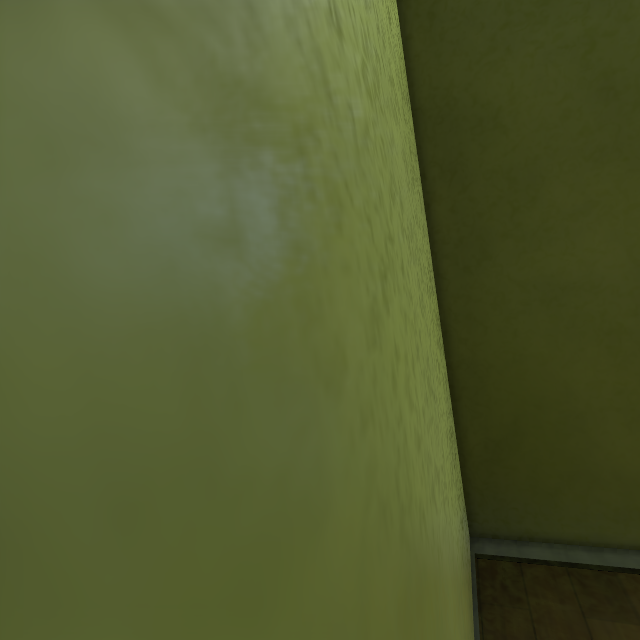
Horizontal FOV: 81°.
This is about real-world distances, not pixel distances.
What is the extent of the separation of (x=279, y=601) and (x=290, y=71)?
230 mm

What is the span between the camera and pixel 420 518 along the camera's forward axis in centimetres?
38.7

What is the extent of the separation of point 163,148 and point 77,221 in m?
0.036

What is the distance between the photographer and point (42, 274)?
0.212 ft

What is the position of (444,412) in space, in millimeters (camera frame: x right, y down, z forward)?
(285, 212, 854)

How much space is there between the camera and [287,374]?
147mm

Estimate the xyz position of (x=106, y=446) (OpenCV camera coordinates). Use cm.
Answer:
(-4.1, 2.4, 7.2)

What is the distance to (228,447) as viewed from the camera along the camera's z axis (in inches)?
4.20

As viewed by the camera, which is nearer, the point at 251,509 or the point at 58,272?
the point at 58,272

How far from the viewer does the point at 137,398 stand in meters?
0.080

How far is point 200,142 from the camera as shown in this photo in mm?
112

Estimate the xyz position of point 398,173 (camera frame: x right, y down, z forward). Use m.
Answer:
(0.123, -0.230, 0.585)

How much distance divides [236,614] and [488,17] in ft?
4.368

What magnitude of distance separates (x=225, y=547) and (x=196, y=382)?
1.79 inches

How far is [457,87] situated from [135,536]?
124.8 centimetres

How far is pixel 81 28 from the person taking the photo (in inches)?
3.08

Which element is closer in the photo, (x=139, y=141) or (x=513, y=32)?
(x=139, y=141)

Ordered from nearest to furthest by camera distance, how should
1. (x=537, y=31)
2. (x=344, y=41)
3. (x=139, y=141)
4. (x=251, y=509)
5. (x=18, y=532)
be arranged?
(x=18, y=532)
(x=139, y=141)
(x=251, y=509)
(x=344, y=41)
(x=537, y=31)

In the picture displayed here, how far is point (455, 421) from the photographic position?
114.6 cm

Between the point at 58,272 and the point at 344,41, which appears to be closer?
the point at 58,272

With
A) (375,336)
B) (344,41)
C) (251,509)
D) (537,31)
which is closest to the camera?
(251,509)

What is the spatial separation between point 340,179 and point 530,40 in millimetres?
1078

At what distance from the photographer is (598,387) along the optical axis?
1005 millimetres
